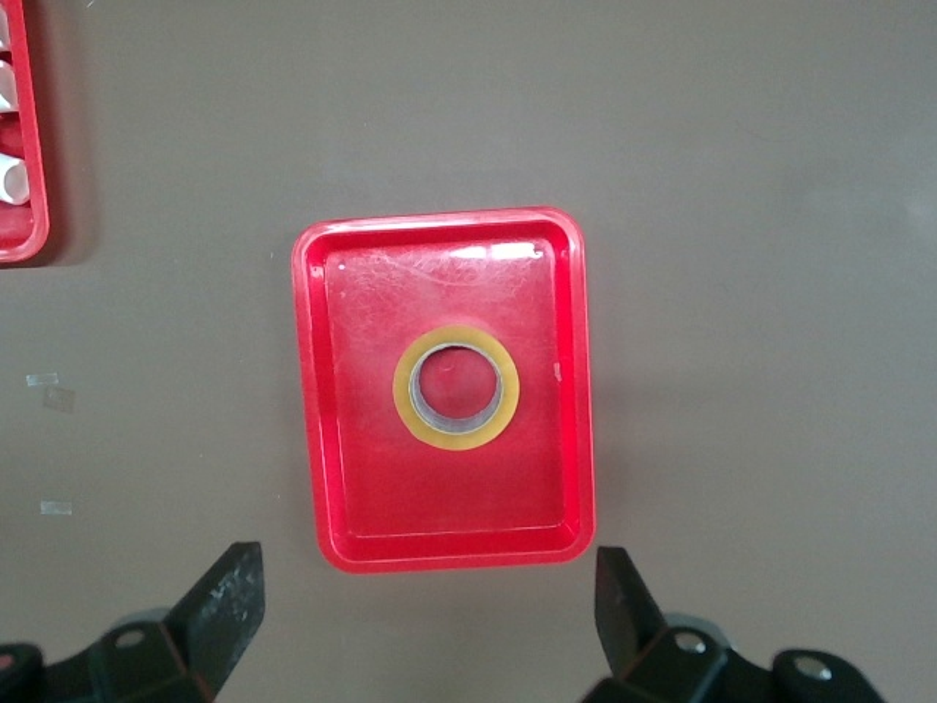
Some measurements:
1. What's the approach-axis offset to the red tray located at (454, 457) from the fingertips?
38.9 cm
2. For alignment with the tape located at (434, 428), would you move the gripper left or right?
left
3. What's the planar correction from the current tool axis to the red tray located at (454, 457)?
left 0.3 cm, down 8.8 cm
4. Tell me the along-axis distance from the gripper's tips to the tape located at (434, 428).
34.4 cm
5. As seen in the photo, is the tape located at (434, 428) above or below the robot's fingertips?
above
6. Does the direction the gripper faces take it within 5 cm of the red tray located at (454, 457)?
no
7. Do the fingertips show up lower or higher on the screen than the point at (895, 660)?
higher
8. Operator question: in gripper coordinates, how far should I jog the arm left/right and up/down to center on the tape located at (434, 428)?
left 2.0 cm, down 4.7 cm
